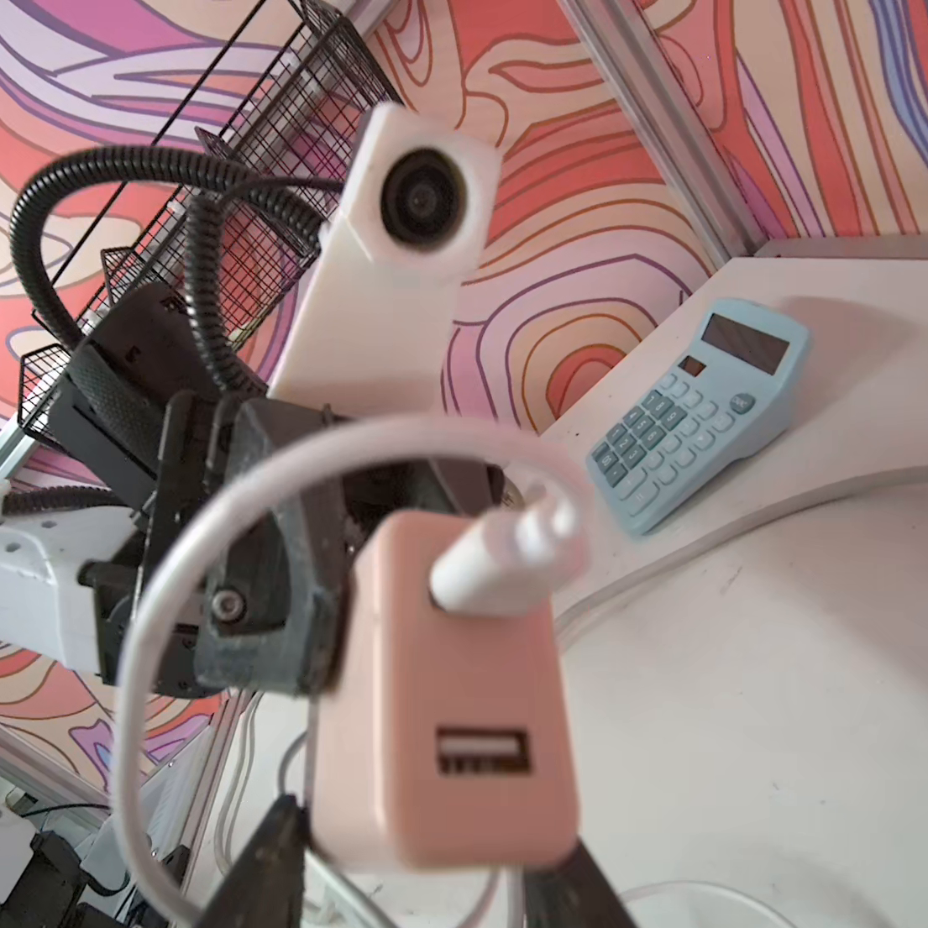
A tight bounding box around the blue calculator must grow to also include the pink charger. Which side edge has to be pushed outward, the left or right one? left
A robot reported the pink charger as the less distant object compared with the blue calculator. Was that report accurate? yes
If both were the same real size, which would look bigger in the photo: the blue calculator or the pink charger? the pink charger
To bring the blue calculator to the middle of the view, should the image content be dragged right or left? left
